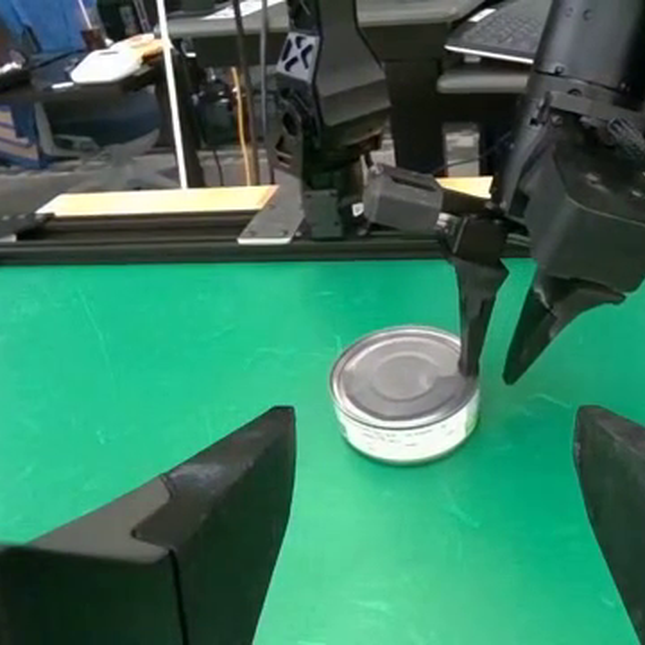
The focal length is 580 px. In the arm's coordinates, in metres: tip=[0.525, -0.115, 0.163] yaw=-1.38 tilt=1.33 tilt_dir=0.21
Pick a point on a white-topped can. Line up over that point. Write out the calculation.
White-topped can: at (405, 396)
Spot straight below the gripper: below the image
Offset right in the image ≈ -0.013 m
Offset up in the image ≈ 0.160 m
Image right, in the arm's axes = (cos(yaw), sin(yaw)) = (cos(-1.38), sin(-1.38)) = (0.190, -0.982)
Image up, in the arm's axes = (-sin(yaw), cos(yaw)) = (0.982, 0.190)
Move = offset right × image right + offset up × image up = -0.013 × (0.190, -0.982) + 0.160 × (0.982, 0.190) = (0.155, 0.043) m
New position = tip + move = (0.525, -0.115) + (0.155, 0.043) = (0.680, -0.072) m
Length of the move = √(0.155² + 0.043²) = 0.161 m
Already lined up (within 0.02 m)? 0.161 ≥ 0.02, so no
